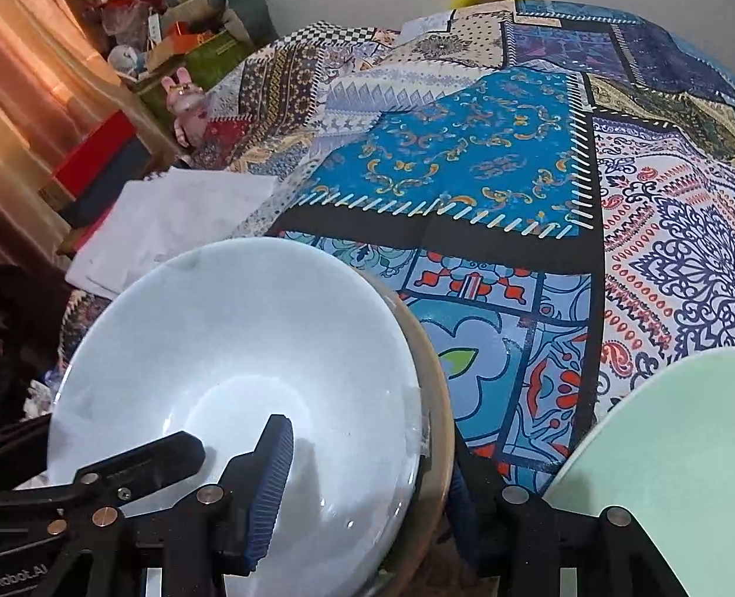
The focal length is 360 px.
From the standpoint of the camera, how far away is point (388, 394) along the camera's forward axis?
103 mm

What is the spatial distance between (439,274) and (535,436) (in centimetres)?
9.2

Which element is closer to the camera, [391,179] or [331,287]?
[331,287]

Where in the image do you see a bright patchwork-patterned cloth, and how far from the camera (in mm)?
(484, 173), 222 mm

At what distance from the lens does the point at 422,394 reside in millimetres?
93

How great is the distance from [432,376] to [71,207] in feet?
3.154

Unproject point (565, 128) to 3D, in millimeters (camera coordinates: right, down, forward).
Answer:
(152, -136, 229)

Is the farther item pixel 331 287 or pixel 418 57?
pixel 418 57

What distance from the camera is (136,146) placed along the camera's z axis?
76.8 cm

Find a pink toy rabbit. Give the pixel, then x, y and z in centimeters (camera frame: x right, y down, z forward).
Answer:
(185,97), at (-43.4, -50.8, 70.8)

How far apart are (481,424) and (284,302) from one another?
0.090 metres

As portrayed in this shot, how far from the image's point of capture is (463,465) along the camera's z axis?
0.085 m

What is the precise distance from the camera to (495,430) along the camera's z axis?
0.127m

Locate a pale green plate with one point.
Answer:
(718, 478)

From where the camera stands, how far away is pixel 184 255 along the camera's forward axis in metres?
0.138

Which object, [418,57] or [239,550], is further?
[418,57]

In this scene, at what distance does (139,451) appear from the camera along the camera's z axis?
0.102 meters

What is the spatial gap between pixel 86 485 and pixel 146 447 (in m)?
0.030

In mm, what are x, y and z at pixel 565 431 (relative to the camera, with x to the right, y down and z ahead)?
(75, 48, 115)

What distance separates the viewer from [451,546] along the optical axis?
0.351 ft
